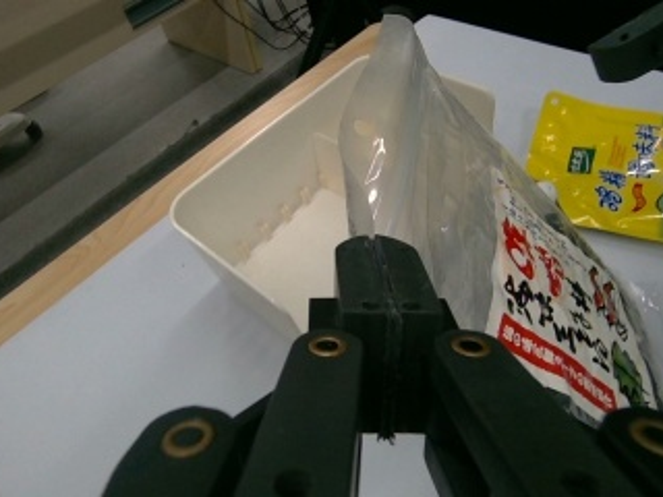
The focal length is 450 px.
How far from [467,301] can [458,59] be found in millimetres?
443

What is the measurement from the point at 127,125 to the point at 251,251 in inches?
57.36

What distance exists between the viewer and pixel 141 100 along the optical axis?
66.38 inches

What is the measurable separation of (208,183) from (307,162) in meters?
0.100

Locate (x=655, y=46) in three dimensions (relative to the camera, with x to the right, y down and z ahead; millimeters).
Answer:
(117, -73, 163)

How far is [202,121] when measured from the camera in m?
1.558

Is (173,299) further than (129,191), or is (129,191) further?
(129,191)

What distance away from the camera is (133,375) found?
33.3 cm

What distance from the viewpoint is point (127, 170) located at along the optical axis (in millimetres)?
1447

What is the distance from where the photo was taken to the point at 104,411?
319mm

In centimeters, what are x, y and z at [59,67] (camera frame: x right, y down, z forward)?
(-73.6, -49.0, 119.7)

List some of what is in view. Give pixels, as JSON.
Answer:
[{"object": "bag", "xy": [446, 195]}]

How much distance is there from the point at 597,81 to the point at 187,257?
44.6cm

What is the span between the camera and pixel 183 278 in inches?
15.03

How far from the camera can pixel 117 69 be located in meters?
1.855

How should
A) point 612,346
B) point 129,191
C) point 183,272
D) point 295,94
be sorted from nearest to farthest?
point 612,346 → point 183,272 → point 295,94 → point 129,191

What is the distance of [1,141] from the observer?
1524 mm

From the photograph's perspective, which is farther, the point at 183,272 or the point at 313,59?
the point at 313,59
